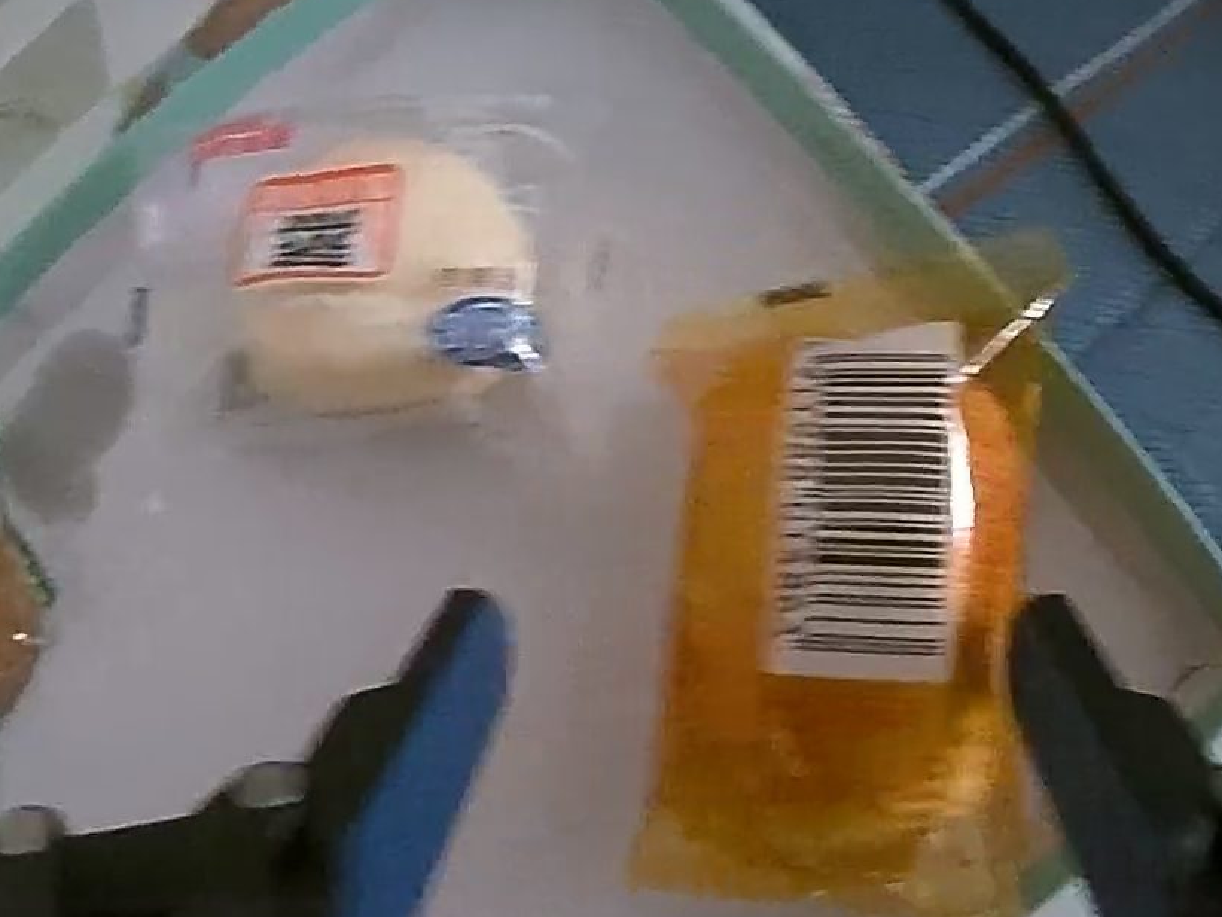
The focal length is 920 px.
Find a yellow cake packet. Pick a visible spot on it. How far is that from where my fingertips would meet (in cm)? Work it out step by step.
Where the fingertips would meet: at (756, 615), depth ≈ 12.9 cm
Yellow cake packet: at (835, 733), depth ≈ 11.2 cm
Forward = object depth - fingertip depth = 11.2 - 12.9 = -1.7 cm
Right of the fingertips ≈ 1.0 cm
Down from the fingertips ≈ 1.1 cm
Total distance = √(forward² + right² + down²) = √((-1.7)² + 1.0² + 1.1²) = 2.3 cm
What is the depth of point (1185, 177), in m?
0.192
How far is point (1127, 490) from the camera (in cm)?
15.1
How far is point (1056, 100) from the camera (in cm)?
19.6
